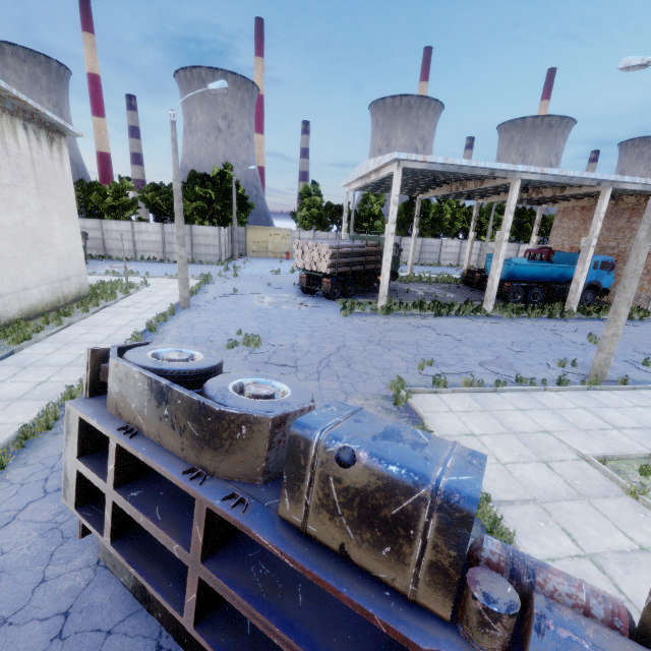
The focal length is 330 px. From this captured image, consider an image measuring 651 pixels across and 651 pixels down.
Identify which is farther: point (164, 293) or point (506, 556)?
point (164, 293)

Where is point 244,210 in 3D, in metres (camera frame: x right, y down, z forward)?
(-10.16, -14.51, 40.91)

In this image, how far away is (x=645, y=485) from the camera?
6.01 m

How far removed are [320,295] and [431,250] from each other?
29751 millimetres

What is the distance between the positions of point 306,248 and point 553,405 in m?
15.0

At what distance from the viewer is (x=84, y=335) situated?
40.8ft

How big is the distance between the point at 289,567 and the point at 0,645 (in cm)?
346

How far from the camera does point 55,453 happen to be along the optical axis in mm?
6355

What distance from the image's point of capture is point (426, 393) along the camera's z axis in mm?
9648

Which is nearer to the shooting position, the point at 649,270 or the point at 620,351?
the point at 620,351

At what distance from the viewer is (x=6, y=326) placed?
12.4 meters

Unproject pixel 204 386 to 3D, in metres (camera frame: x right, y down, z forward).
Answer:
(-1.35, 0.68, 3.64)

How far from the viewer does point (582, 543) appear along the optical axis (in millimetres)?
5172

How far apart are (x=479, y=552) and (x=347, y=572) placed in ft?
3.13

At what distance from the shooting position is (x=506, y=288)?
919 inches

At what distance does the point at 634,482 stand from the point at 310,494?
7.79 m

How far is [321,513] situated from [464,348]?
12663mm

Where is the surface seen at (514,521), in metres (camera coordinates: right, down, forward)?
(3.19, 3.31, 5.50)

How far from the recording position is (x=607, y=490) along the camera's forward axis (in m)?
6.31

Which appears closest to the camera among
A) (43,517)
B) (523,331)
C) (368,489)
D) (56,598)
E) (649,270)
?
(368,489)

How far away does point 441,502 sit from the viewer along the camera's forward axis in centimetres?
201

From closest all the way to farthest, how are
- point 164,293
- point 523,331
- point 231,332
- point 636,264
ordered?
point 636,264, point 231,332, point 523,331, point 164,293

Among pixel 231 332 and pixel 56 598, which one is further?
pixel 231 332
